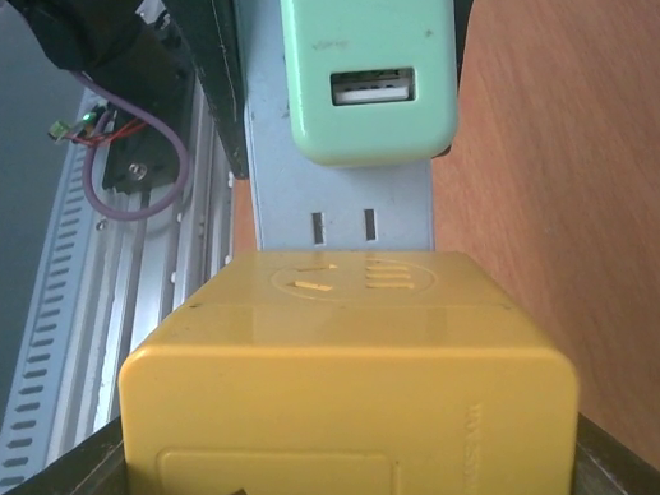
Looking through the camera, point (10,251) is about 0.42 m away.
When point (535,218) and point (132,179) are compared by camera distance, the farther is point (132,179).
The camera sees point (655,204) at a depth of 0.27 m.
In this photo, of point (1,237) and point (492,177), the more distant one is point (1,237).
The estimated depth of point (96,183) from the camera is 0.41 m.
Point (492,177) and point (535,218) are 0.04 m apart.
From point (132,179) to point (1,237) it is 0.13 m.
